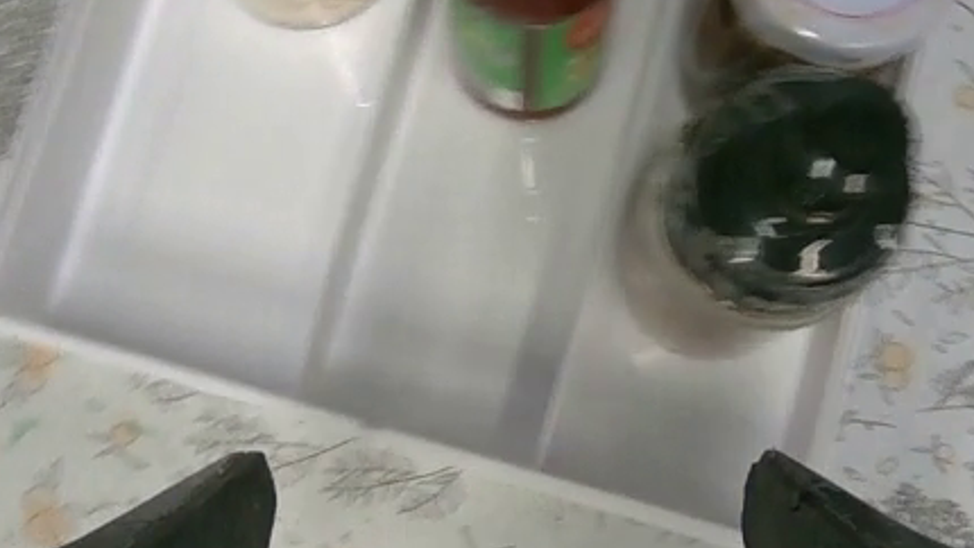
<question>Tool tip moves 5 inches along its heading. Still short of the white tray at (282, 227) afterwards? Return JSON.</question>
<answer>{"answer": true}</answer>
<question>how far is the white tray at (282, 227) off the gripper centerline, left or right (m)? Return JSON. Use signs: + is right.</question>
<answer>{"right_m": -0.078}</answer>
